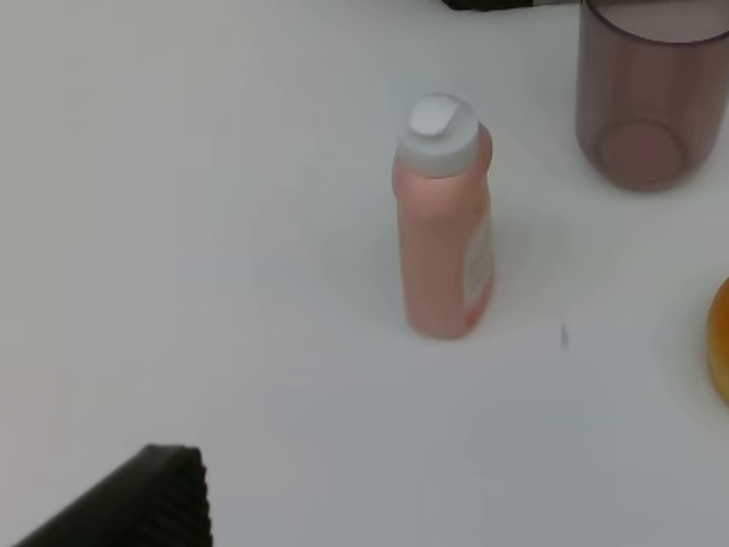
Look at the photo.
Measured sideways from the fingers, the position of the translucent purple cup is 6.1 cm right.
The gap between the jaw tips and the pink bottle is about 21.5 cm.
